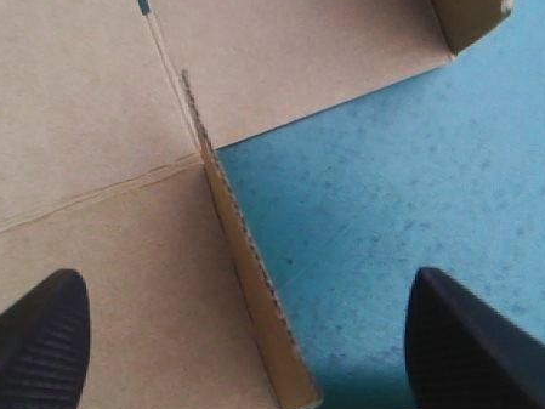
Distance of the surface at 385,15 from camera < 40 centimetres? Return JSON.

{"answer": true}

What's the camera depth reading for the surface at 243,157 (centimeters)? Return JSON.

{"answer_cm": 23.6}

camera to the surface at 221,187 distance pls
Use centimeters. Return JSON.

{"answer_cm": 21.4}

Estimate how far from the lens the surface at 131,212 is. Use centimeters. Return JSON.

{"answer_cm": 23.6}

